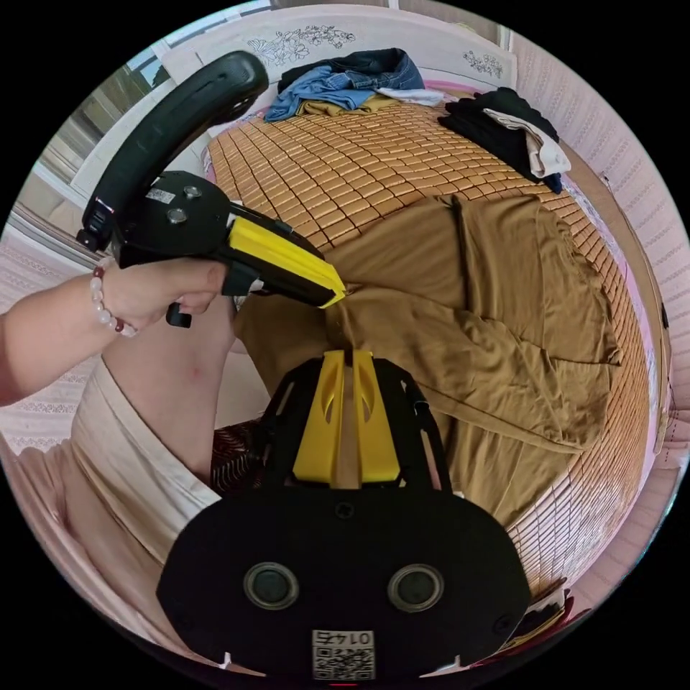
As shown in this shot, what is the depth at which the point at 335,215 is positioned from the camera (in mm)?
248

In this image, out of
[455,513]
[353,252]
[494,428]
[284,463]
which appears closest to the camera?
[455,513]

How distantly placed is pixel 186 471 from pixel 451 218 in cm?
49.8

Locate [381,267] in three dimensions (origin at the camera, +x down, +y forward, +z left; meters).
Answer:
(-0.104, 0.233, -0.045)

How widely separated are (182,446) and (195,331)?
153 mm

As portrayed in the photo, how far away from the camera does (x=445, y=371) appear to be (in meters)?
0.200

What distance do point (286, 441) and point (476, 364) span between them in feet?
0.690

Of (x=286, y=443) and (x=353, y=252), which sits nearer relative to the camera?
(x=286, y=443)

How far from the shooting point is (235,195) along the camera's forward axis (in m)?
0.284

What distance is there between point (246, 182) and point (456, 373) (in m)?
0.487

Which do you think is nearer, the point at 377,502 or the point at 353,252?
the point at 377,502

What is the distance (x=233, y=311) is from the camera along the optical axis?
0.895ft

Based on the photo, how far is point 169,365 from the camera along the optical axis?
0.198 meters

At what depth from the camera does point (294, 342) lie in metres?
0.232

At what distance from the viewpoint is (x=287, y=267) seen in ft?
0.389

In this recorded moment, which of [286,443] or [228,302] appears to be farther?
[228,302]

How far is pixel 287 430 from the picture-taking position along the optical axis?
0.233 feet

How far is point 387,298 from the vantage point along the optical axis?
0.225m

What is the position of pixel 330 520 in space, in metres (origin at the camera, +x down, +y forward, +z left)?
(0.043, 0.042, 0.004)

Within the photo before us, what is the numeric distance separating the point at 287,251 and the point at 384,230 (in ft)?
0.583

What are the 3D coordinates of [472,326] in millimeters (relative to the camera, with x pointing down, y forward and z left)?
(-29, 201, -145)

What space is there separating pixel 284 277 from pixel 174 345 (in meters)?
0.204

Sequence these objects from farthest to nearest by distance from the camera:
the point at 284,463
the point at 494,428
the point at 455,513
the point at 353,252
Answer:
the point at 353,252, the point at 494,428, the point at 284,463, the point at 455,513
